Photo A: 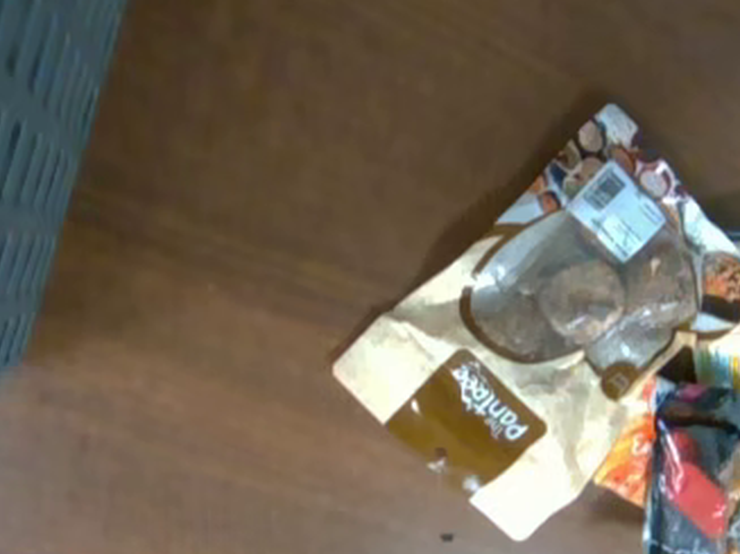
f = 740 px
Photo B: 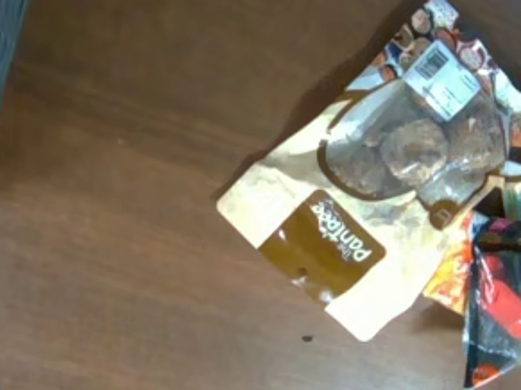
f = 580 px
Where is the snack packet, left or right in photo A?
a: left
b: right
b
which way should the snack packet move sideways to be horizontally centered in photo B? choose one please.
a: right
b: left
b
